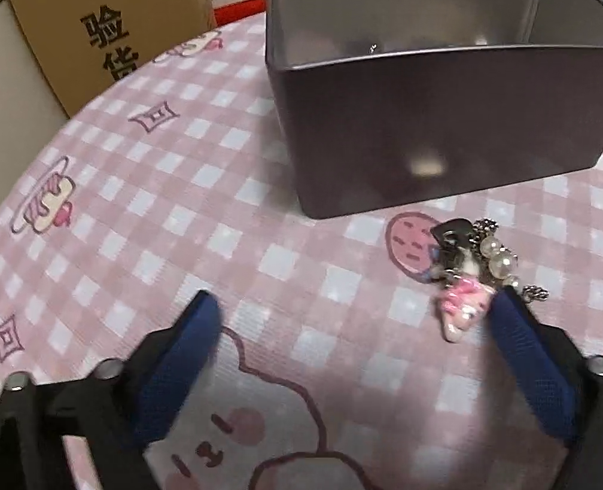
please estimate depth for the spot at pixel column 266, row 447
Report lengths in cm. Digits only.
10.3
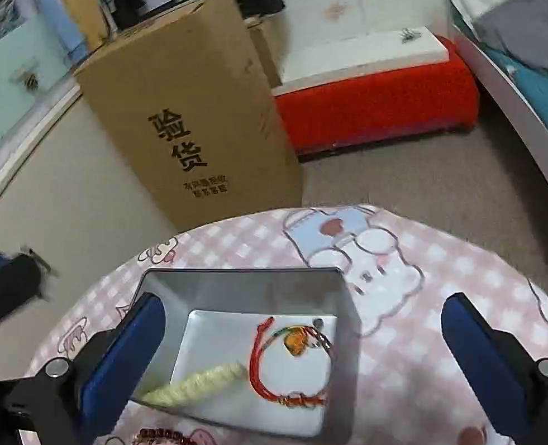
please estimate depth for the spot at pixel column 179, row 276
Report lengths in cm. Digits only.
23.0
